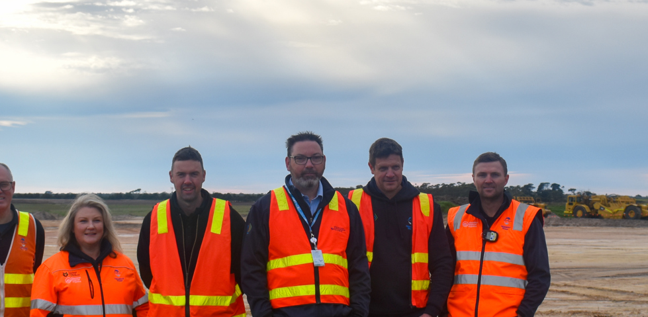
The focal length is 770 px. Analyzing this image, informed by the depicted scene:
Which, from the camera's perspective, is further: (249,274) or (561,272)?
(561,272)

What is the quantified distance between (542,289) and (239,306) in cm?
191

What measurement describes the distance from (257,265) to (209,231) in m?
0.38

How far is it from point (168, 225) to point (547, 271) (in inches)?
93.6

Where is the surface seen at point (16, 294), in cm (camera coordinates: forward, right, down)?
(471, -184, 82)

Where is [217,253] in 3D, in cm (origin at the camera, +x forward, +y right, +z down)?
(465, -64, 58)

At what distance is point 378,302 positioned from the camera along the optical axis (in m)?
4.78

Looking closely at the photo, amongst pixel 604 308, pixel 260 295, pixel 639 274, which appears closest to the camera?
pixel 260 295

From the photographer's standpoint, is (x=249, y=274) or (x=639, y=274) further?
(x=639, y=274)

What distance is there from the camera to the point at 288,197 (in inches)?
184

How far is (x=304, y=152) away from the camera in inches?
185

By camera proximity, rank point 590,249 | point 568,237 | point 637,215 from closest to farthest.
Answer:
1. point 590,249
2. point 568,237
3. point 637,215

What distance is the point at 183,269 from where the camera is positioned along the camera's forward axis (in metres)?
4.60

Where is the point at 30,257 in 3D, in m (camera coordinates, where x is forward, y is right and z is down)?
(4.84, -1.81, 0.62)

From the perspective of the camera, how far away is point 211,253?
4634 millimetres

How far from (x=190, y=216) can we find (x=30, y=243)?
1033 millimetres

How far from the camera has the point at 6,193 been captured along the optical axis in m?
4.78

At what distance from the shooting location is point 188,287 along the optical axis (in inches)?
180

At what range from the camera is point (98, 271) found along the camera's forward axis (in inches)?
179

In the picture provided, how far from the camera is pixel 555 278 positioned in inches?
904

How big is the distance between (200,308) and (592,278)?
20.4 meters

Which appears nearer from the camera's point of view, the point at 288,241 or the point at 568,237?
the point at 288,241

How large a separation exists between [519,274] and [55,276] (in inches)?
110
